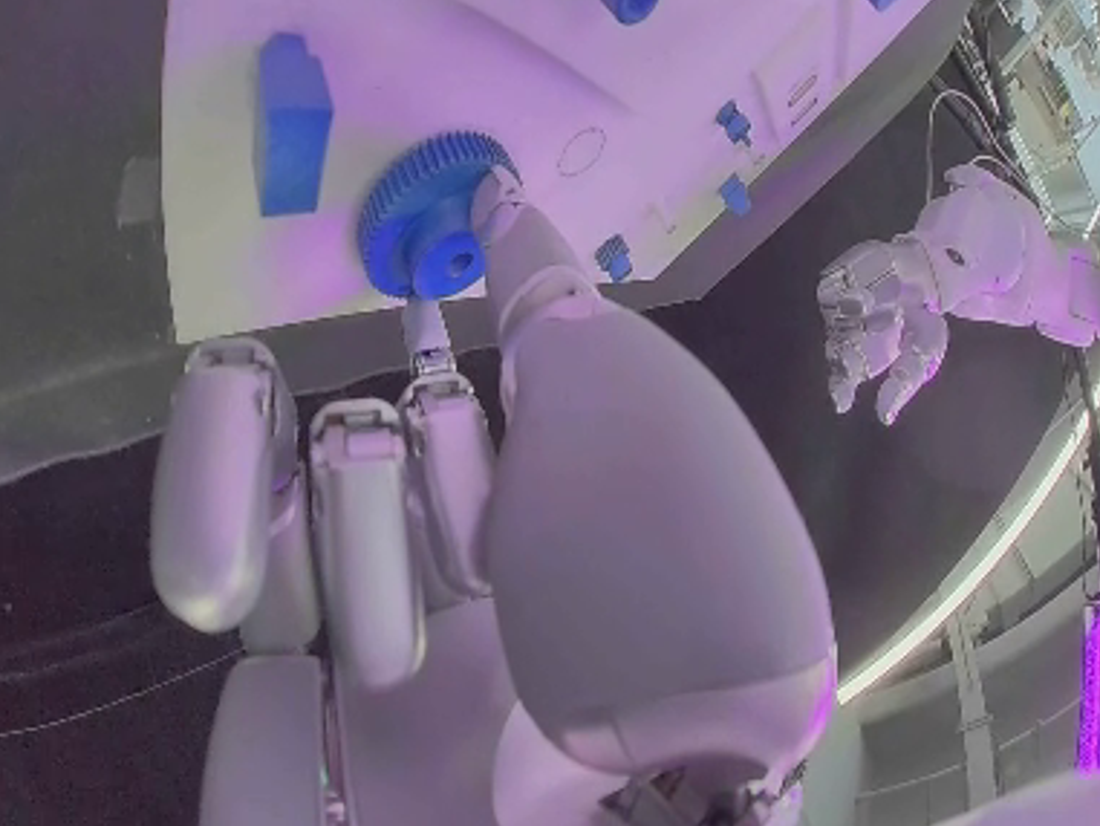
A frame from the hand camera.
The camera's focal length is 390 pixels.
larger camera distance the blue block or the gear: gear
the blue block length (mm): 31
